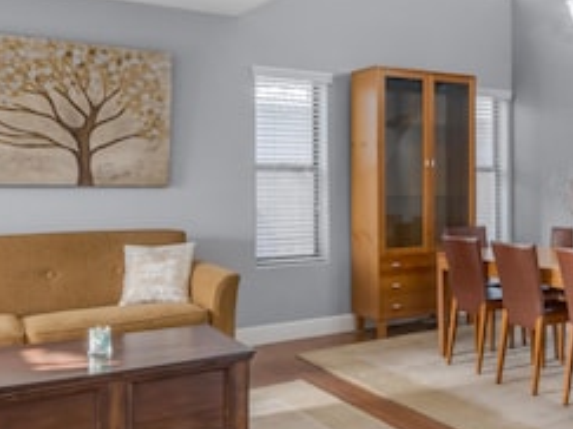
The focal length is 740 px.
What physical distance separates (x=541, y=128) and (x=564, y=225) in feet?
3.11

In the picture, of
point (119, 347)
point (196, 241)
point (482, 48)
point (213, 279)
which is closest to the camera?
point (119, 347)

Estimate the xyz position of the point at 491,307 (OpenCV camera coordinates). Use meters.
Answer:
(1.30, 0.60, 4.58)

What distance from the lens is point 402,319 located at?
5835mm

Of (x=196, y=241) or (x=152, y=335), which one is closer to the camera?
(x=152, y=335)

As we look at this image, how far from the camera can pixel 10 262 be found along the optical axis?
16.1ft

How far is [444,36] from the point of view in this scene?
648 centimetres

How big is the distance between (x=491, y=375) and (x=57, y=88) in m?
3.32

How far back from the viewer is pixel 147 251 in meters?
5.05

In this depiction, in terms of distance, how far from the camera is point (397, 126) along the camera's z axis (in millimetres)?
5777

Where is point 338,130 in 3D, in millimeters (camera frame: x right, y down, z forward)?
(441, -681, 6055)

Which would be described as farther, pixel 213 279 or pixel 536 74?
pixel 536 74

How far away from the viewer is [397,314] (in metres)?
5.75

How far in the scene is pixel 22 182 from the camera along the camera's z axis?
5.17 m

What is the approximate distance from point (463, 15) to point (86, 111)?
11.0 feet

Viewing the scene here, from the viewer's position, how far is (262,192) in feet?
19.4

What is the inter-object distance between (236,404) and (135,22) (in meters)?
3.12

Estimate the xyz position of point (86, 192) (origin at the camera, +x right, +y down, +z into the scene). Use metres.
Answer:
(-1.26, -0.16, 5.36)

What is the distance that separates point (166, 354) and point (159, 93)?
2555 millimetres

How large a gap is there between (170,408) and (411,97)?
3417 millimetres

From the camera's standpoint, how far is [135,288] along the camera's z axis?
491cm

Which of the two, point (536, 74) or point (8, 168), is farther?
point (536, 74)

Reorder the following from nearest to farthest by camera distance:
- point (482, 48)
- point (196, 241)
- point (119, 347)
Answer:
point (119, 347) → point (196, 241) → point (482, 48)
